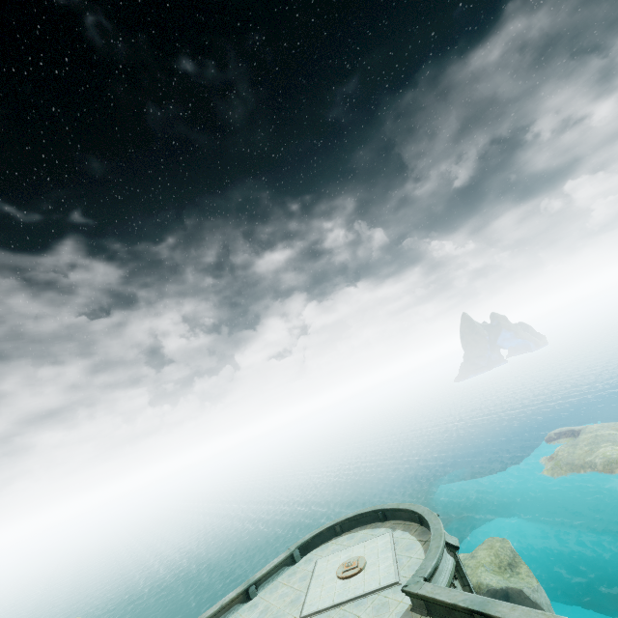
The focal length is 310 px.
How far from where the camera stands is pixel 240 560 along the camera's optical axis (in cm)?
7762

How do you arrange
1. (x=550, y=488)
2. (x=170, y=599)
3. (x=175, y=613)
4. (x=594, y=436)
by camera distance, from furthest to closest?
1. (x=170, y=599)
2. (x=175, y=613)
3. (x=594, y=436)
4. (x=550, y=488)

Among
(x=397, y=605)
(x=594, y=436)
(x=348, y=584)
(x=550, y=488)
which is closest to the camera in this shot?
(x=397, y=605)

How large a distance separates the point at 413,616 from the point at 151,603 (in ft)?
302

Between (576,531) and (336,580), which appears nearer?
(336,580)

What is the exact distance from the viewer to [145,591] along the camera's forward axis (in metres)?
77.1

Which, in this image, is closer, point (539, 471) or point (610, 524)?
point (610, 524)

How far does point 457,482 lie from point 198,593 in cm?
6024

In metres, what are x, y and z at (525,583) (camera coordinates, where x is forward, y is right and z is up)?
(22.34, 15.68, -19.86)

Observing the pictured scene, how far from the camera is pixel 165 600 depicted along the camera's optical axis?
72.8m

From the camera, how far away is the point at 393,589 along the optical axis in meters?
15.6

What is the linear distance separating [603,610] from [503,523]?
32.9 feet

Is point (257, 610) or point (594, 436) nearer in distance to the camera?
point (257, 610)

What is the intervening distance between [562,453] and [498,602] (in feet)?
142

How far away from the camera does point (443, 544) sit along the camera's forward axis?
16062 mm

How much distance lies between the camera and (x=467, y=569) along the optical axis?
82.3ft

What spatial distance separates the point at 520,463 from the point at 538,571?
2106 cm

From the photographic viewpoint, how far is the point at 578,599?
27219 millimetres

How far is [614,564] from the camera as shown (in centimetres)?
2756

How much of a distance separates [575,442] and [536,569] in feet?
70.1

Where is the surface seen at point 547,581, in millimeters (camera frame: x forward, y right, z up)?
(29031, 22454, -25629)

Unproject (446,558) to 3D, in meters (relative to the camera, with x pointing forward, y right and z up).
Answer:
(15.90, 7.08, -12.84)

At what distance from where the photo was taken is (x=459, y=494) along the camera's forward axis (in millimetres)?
51094
